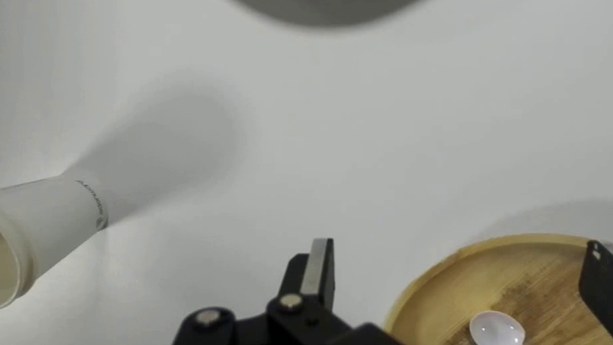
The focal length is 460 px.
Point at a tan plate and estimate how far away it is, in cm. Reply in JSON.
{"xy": [513, 274], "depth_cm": 35.1}
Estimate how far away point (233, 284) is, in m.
0.390
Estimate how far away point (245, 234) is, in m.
0.372
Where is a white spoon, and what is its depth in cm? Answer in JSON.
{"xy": [498, 334], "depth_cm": 35.3}
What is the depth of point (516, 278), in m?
0.352
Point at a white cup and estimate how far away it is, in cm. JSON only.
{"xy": [18, 225], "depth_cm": 30.1}
